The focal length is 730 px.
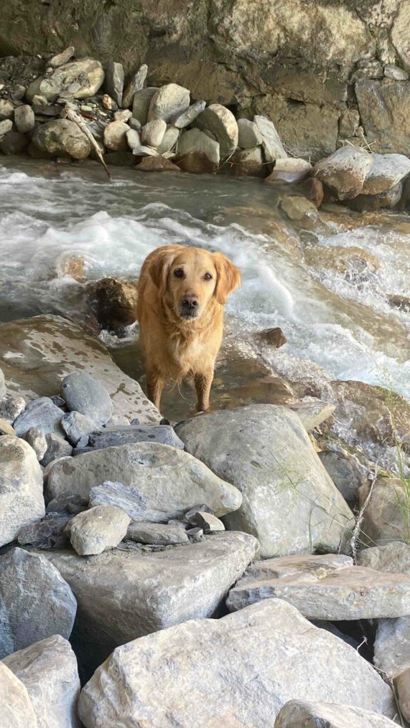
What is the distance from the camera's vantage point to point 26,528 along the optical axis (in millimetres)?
2503

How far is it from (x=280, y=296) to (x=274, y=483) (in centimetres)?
369

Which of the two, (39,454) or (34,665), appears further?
(39,454)

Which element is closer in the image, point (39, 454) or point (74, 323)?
point (39, 454)

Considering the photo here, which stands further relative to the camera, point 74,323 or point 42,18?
point 42,18

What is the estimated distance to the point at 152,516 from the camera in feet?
9.00

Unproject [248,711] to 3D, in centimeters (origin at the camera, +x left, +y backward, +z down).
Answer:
(-11, -185, 88)

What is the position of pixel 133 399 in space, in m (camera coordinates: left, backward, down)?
(0.42, -4.28, 0.21)

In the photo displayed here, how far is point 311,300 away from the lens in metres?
6.69

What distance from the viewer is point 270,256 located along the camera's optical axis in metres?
7.30

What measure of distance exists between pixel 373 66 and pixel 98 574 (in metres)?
9.78

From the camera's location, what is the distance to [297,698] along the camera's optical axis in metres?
1.73

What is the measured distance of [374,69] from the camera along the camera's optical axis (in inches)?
407

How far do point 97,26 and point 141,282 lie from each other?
279 inches

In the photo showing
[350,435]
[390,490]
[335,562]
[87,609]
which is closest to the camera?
[87,609]

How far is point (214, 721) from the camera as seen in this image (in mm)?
1802

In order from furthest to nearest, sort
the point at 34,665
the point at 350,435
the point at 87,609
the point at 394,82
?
the point at 394,82 → the point at 350,435 → the point at 87,609 → the point at 34,665

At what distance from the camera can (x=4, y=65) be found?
1041 cm

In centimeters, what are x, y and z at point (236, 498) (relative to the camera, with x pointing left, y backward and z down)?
(-12, -287, 53)

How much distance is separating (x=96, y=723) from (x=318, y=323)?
484 centimetres

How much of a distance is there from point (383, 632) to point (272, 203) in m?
7.03

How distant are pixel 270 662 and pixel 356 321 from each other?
4.77m

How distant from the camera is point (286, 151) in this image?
10.3m
